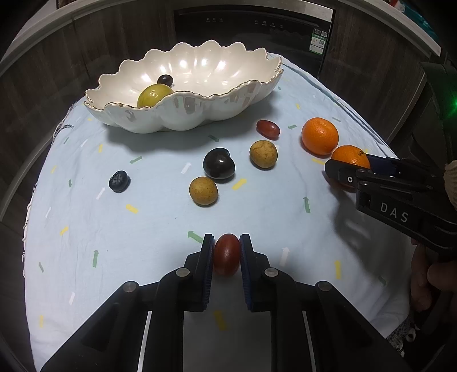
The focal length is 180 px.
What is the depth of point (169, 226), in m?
0.135
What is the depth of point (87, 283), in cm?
10.3
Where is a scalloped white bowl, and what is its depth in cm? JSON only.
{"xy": [216, 80], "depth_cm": 26.0}
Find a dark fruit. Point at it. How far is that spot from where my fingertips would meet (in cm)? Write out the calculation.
Where the fingertips would meet: pixel (224, 241), depth ≈ 13.1 cm
Dark fruit: pixel (218, 163), depth ≈ 14.3 cm
Ahead = object depth - fingertip depth = 14.3 - 13.1 = 1.2 cm
Right of the fingertips ≈ -0.6 cm
Down from the fingertips ≈ -6.1 cm
Straight-line distance = √(ahead² + right² + down²) = √(1.2² + (-0.6)² + (-6.1)²) = 6.2 cm
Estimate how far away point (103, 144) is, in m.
0.188
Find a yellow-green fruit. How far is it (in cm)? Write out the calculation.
Pixel: (202, 189)
Edge pixels: (197, 178), (210, 204)
Apparent size = √((210 - 197)² + (204 - 178)²) = 29 px
Physical size ≈ 2.3 cm
Distance = focal length · physical size / apparent size = 180 · 2.3 / 29 = 14.3 cm
